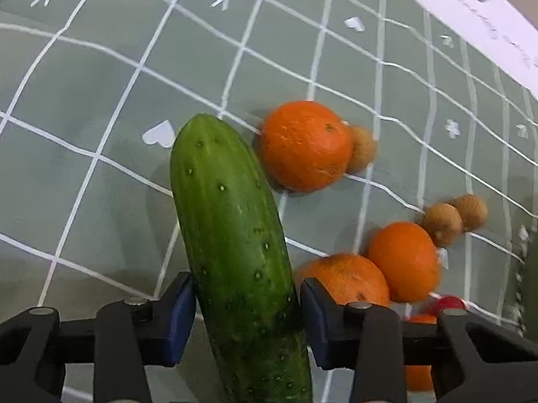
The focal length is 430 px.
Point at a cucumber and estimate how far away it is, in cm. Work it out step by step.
Pixel: (226, 207)
Opposite edges: (192, 273), (287, 251)
Apparent size = sqrt((287 - 192)^2 + (273 - 251)^2) = 98 px
True size ≈ 3.2 cm
Depth = focal length * true size / apparent size = 430 * 3.2 / 98 = 14.0 cm
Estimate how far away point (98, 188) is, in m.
0.184
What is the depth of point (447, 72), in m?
0.319
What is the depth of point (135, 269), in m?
0.181
